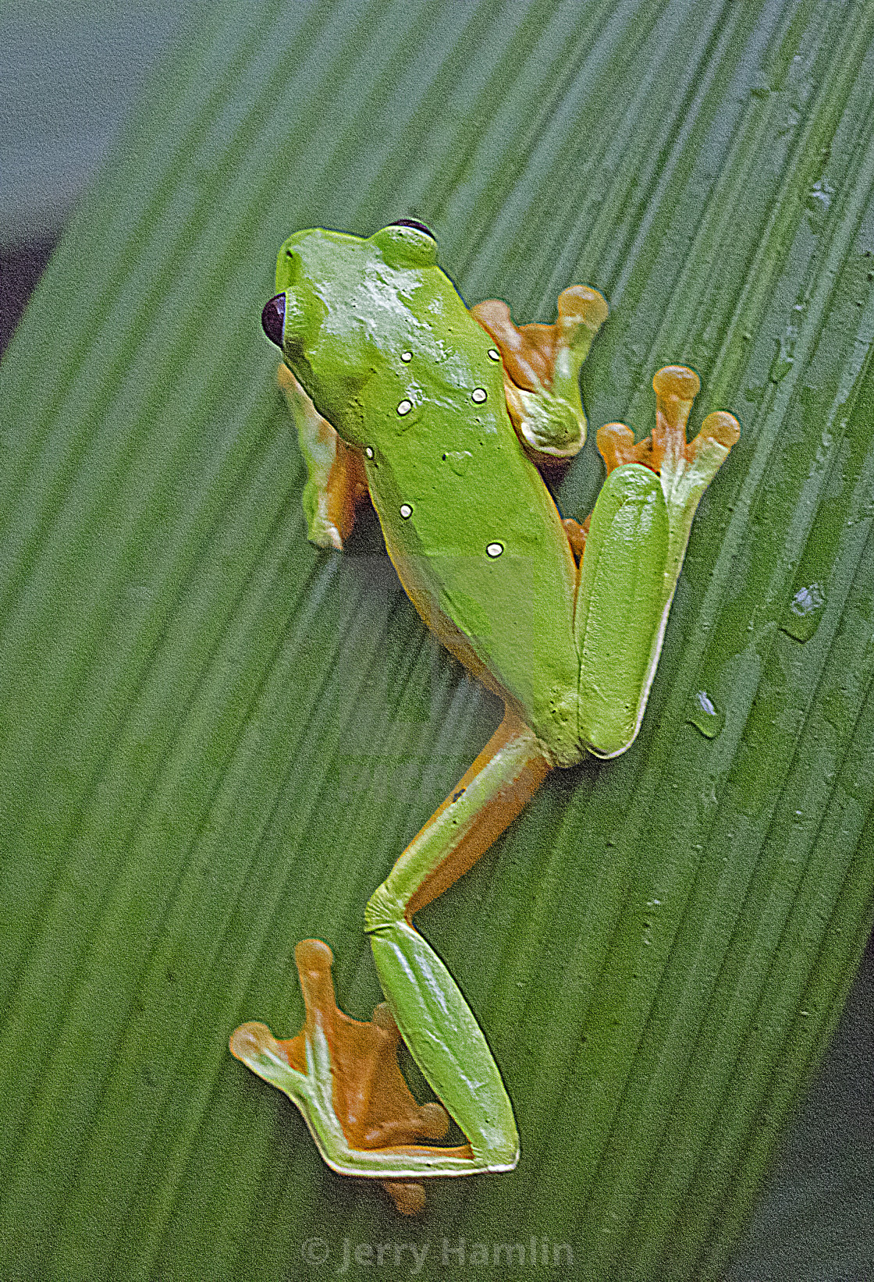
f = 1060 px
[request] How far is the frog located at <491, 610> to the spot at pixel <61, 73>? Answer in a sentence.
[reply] My estimate is 75 millimetres.
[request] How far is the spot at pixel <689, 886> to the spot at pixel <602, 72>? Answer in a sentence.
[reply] My estimate is 83 millimetres.
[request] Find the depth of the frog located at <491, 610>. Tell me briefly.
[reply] Looks like 96 millimetres.
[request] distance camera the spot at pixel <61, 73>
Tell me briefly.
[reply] Depth: 113 millimetres.
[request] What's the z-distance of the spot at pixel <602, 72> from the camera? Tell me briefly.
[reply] Depth: 110 millimetres.
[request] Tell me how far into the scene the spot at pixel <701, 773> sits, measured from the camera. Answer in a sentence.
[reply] It's roughly 102 millimetres from the lens.
